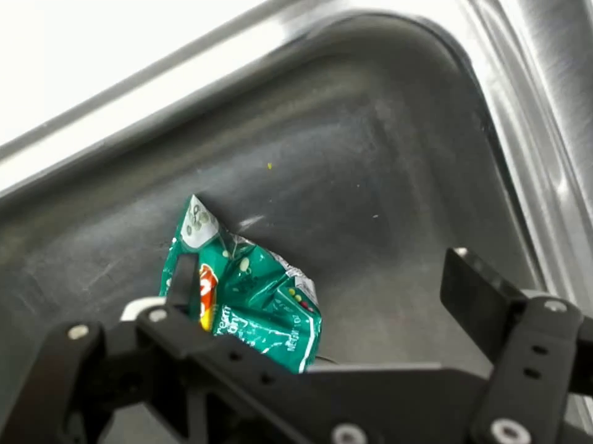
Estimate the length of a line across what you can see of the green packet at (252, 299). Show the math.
True span ≈ 13.7 cm
Endpoints: (171, 242), (317, 345)
Span in the image = √((317 − 171)² + (345 − 242)²) = 179 px
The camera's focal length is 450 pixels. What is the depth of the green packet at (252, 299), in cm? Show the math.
Distance from the camera = focal length × true span ÷ span in the image = 450 × 13.7 ÷ 179 = 34.4 cm
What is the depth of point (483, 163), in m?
0.23
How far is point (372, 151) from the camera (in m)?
0.34
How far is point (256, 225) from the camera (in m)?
0.36
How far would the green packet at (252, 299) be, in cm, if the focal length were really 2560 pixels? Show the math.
Distance from the camera = focal length × true span ÷ span in the image = 2560 × 13.7 ÷ 179 = 195.9 cm
